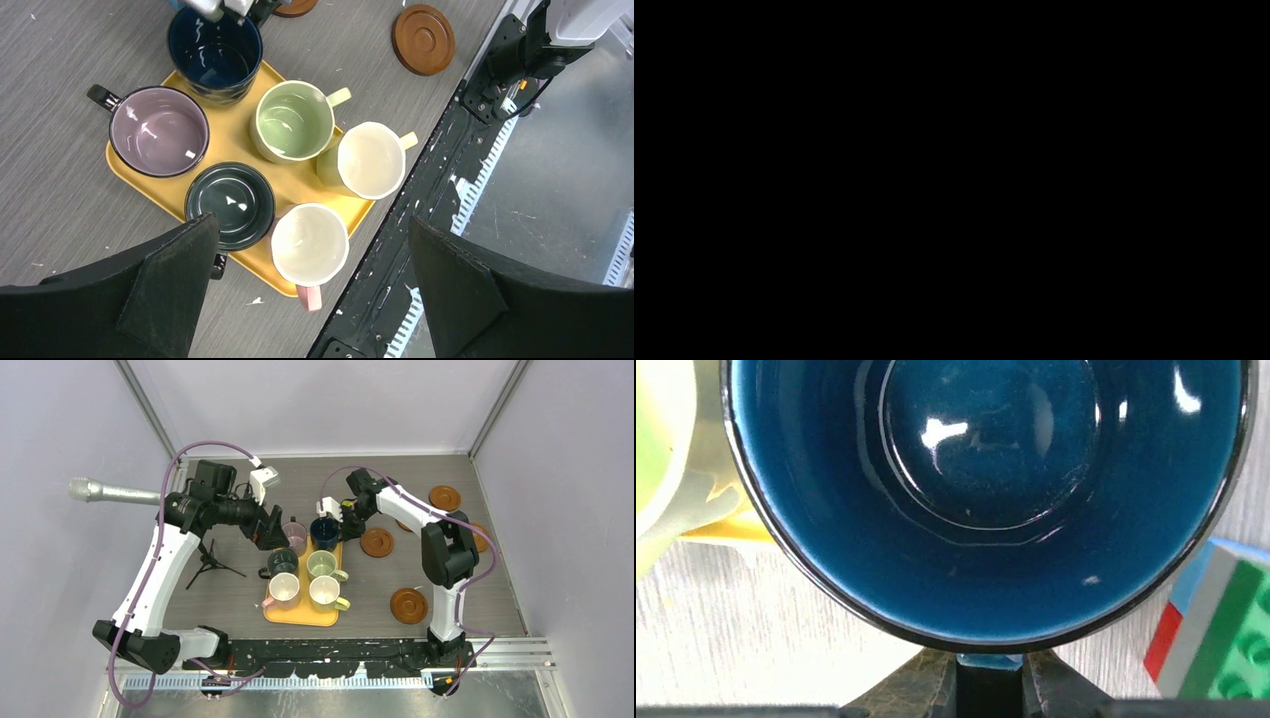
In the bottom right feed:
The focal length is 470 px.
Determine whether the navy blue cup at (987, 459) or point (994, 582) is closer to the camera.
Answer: That would be point (994, 582).
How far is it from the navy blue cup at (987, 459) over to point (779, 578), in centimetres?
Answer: Approximately 11.3 centimetres.
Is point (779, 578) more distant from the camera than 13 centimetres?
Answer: Yes
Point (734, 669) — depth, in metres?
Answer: I'd say 0.226 metres.
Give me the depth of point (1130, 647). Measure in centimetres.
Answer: It's roughly 20.1 centimetres from the lens.
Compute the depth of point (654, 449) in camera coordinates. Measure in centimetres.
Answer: 19.6 centimetres or so.
